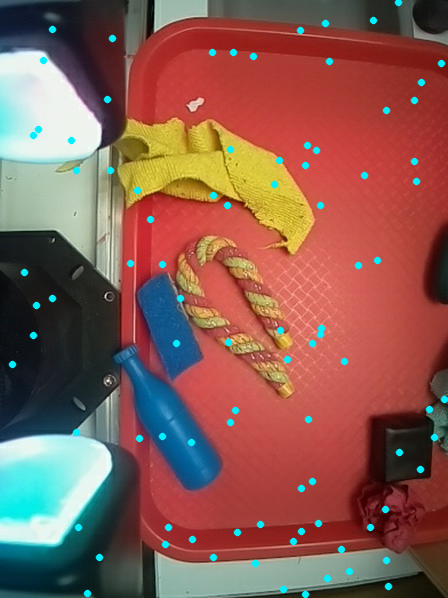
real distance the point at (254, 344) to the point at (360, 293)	10 cm
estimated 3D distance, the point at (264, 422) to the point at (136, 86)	29 cm
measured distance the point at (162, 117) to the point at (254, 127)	8 cm
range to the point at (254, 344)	30 cm
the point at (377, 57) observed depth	30 cm
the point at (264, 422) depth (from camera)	31 cm
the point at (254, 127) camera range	30 cm
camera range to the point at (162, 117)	30 cm
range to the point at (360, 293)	31 cm
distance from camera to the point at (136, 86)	29 cm
